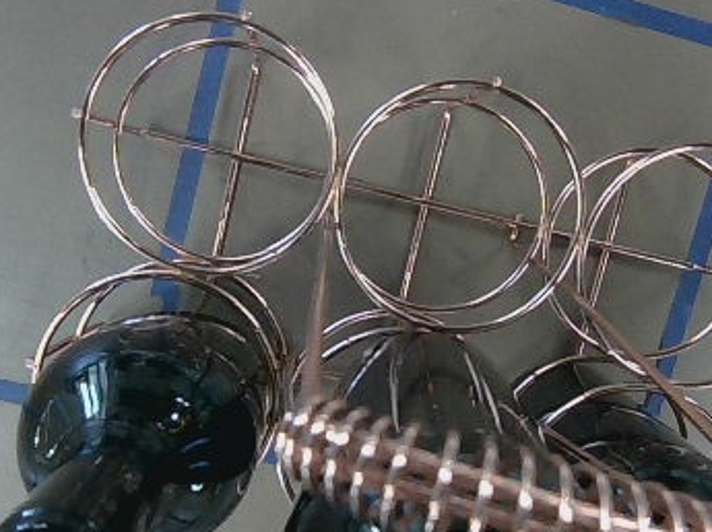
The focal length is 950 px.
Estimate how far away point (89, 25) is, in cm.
41.6
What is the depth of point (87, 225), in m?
0.430
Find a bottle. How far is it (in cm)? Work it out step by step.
Pixel: (143, 421)
Edges: (17, 449), (235, 507)
Size in the image = sqrt((235 - 17)**2 + (507 - 449)**2) = 226 px
Actual size ~ 6.7 cm
Depth = focal length * actual size / size in the image = 950 * 6.7 / 226 = 28.2 cm
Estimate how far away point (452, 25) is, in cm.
42.5
